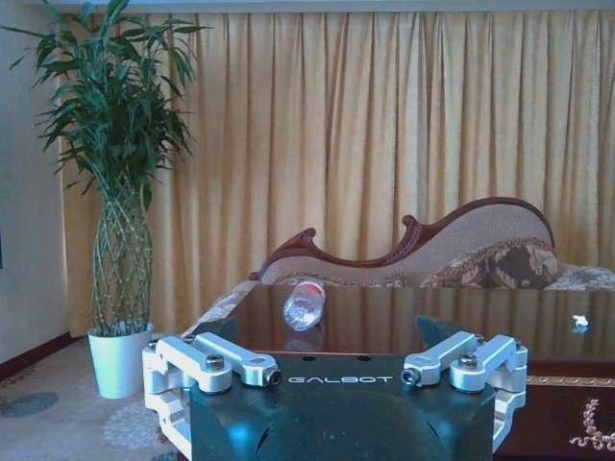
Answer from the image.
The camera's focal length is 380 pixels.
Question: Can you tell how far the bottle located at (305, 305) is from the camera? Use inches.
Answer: Depth: 25.1 in.

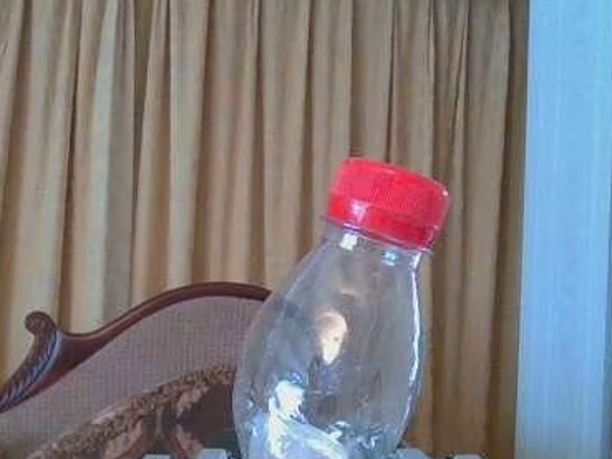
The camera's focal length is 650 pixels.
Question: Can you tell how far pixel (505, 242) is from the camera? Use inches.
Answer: Depth: 106.8 in.

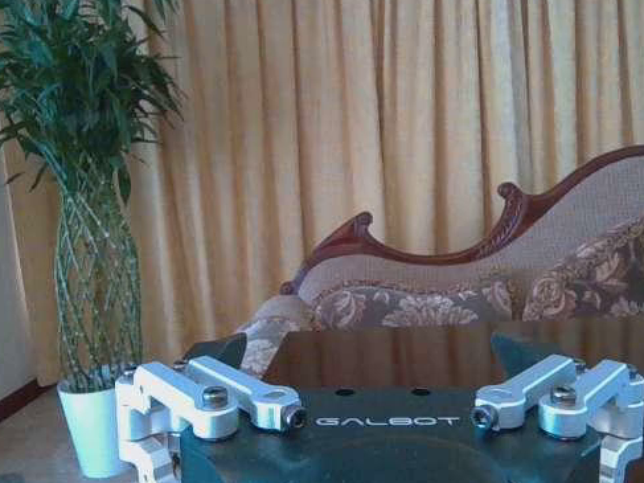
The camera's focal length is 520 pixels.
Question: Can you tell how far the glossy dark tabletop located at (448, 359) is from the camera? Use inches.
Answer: Depth: 27.6 in.

